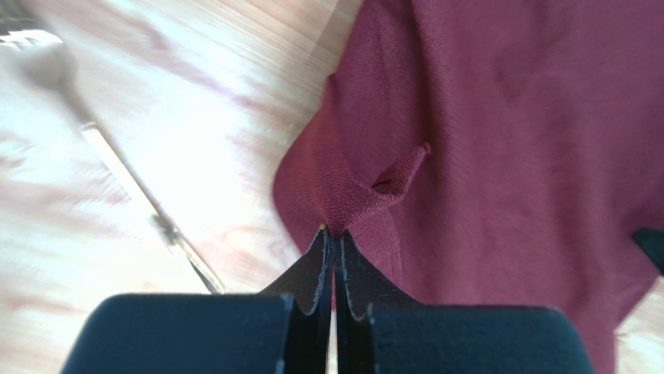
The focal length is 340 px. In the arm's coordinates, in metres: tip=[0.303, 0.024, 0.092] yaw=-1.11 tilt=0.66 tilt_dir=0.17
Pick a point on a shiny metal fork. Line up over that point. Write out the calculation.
Shiny metal fork: pixel (33, 47)
Spot straight below the gripper: (309, 190)
Error right in the picture ~ -0.142 m
Error up in the picture ~ 0.082 m
Picture right, in the arm's axes = (cos(yaw), sin(yaw)) = (cos(-1.11), sin(-1.11)) = (0.445, -0.896)
Picture up, in the arm's axes = (-sin(yaw), cos(yaw)) = (0.896, 0.445)
Move = error right * picture right + error up * picture up = -0.142 * (0.445, -0.896) + 0.082 * (0.896, 0.445) = (0.010, 0.164) m
New position = tip + move = (0.303, 0.024) + (0.010, 0.164) = (0.313, 0.188) m
Length of the move = sqrt(0.010**2 + 0.164**2) = 0.164 m
Already lined up (within 0.02 m)? 0.164 >= 0.02, so no
